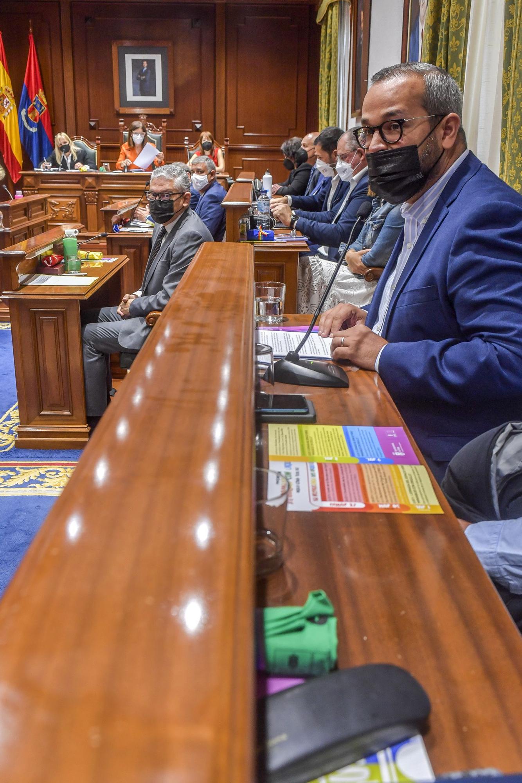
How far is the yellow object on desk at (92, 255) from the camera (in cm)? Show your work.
Edge pixels: (78, 255), (103, 255)
Real size ≈ 15.8 cm
Apparent size = 103 - 78 = 25 px
Focal length ≈ 650 px
Distance from the camera = focal length · real size / apparent size = 650 · 15.8 / 25 = 410.8 cm
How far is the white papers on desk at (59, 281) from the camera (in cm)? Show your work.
Edge pixels: (28, 280), (96, 281)
Real size ≈ 35.9 cm
Apparent size = √((96 - 28)² + (281 - 280)²) = 68 px
Distance from the camera = focal length · real size / apparent size = 650 · 35.9 / 68 = 343.2 cm
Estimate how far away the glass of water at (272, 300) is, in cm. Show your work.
Edge pixels: (270, 281), (270, 324)
Real size ≈ 14.2 cm
Apparent size = 324 - 281 = 43 px
Distance from the camera = focal length · real size / apparent size = 650 · 14.2 / 43 = 214.7 cm
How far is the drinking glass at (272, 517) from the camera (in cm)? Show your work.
Edge pixels: (271, 470), (271, 573)
Real size ≈ 14.0 cm
Apparent size = 573 - 470 = 103 px
Distance from the camera = focal length · real size / apparent size = 650 · 14.0 / 103 = 88.3 cm
